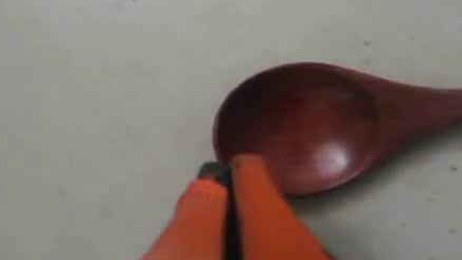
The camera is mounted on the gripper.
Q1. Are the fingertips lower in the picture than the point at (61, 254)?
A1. No.

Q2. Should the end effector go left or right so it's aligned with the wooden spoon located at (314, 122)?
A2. Right.

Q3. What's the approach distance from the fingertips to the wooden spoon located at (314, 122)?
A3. 4.3 centimetres more.

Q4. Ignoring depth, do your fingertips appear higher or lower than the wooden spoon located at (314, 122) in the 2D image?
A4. In the 2D image, the fingertips appear lower than the wooden spoon located at (314, 122).

